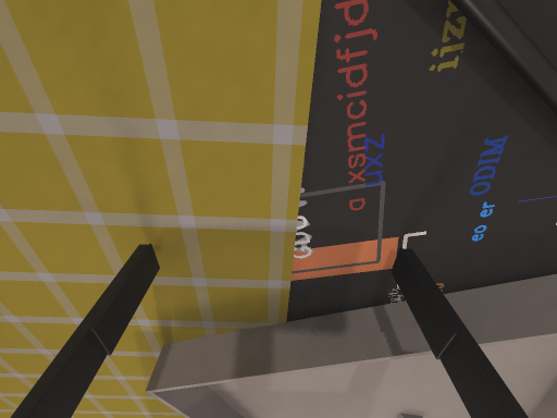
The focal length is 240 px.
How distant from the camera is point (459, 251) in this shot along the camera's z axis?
94 mm

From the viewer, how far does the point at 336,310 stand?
0.379 ft

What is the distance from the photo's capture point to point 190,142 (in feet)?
0.22

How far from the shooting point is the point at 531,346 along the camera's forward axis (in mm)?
125

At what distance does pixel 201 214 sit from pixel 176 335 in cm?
8.2

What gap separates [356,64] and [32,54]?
78 mm

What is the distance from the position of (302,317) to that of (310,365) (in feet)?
0.07

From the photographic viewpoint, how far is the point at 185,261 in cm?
9.5

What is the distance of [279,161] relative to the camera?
0.07 m

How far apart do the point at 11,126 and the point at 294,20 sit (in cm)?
8.1

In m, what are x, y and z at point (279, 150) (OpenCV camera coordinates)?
(0.000, -0.017, 0.070)

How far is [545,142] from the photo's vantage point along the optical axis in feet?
0.23

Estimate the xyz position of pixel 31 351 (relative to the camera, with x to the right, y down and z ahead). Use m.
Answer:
(-0.139, 0.080, 0.135)

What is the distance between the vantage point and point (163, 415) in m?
0.19

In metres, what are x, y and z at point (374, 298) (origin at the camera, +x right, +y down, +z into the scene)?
(0.044, 0.041, 0.110)

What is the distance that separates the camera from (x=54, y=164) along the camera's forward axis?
7.2 cm
